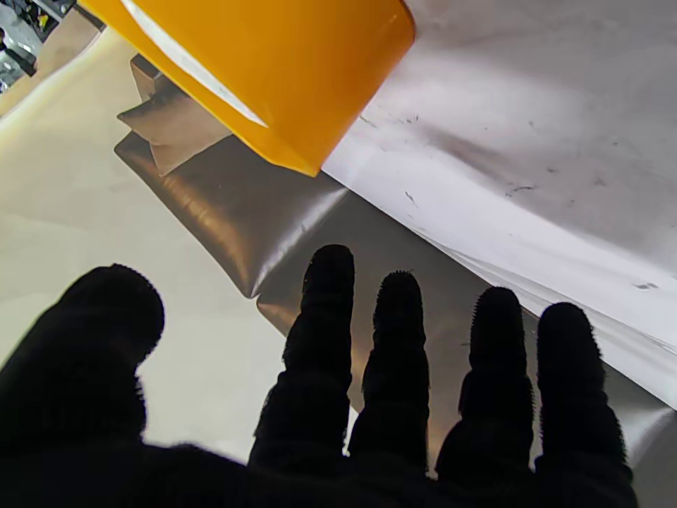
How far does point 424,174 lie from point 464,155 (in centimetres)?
6.5

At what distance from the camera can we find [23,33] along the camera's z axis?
2387 mm

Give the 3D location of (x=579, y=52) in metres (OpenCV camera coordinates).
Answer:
(0.061, -0.051, 0.092)

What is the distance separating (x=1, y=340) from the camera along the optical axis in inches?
22.30

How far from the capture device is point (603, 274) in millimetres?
184

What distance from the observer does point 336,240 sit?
459 millimetres

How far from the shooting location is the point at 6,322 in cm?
57.7

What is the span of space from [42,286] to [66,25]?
0.613m

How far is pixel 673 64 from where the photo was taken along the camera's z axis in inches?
3.01

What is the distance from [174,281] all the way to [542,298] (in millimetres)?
433

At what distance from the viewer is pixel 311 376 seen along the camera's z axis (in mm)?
101

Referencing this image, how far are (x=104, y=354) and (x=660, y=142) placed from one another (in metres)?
0.137

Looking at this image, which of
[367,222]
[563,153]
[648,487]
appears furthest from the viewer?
[367,222]

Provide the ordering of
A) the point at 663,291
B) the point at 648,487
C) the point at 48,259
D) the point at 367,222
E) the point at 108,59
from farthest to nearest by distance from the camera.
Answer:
the point at 108,59 > the point at 48,259 > the point at 367,222 > the point at 648,487 > the point at 663,291

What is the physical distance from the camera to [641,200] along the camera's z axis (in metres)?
0.119

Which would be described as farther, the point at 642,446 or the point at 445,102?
the point at 642,446

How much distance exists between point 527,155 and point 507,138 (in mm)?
11

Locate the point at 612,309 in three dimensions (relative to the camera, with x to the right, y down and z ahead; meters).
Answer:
(0.162, 0.033, 0.211)

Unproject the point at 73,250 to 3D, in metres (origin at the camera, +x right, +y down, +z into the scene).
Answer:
(-0.380, -0.005, 0.593)

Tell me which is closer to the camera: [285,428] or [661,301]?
[285,428]

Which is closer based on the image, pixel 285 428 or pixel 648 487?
pixel 285 428

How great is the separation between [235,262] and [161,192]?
190 millimetres

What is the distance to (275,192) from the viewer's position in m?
0.521
